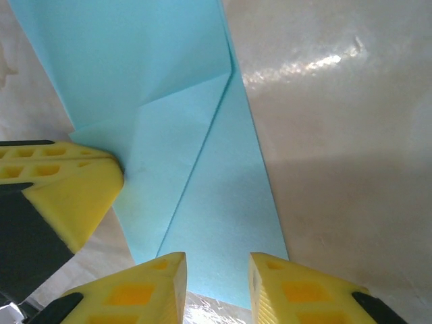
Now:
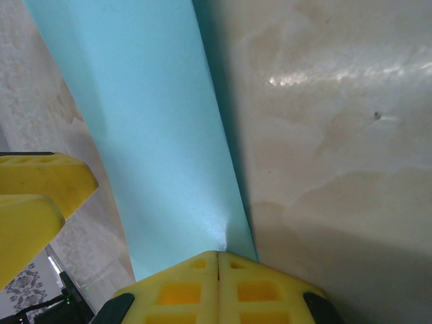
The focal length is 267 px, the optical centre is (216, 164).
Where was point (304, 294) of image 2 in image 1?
on the gripper
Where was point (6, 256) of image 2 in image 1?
out of view
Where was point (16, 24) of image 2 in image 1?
out of view
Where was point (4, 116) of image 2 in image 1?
out of view
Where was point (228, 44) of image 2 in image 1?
out of view
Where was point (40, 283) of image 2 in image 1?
out of view
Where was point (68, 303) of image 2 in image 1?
out of view
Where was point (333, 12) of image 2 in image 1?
out of view
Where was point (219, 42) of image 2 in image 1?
out of view
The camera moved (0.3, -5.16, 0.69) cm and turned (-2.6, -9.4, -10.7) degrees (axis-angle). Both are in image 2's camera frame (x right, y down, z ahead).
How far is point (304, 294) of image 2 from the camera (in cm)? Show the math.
In image 1: it moves with the camera, so can't triangulate
Estimated depth ≈ 6.3 cm
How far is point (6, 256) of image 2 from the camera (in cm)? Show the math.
In image 1: out of view, so can't triangulate
Estimated depth ≈ 8.9 cm
